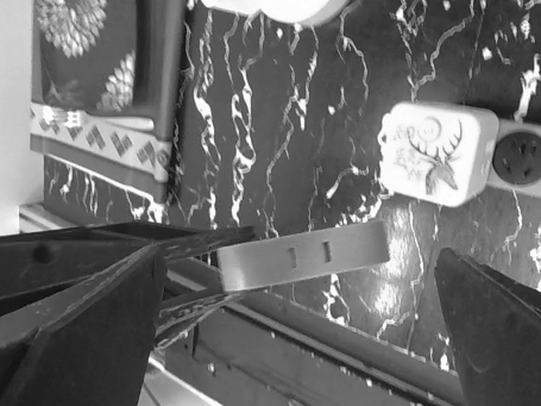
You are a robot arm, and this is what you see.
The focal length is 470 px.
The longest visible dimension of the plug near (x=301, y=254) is 6.2 cm.
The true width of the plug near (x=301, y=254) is 1.6 cm.
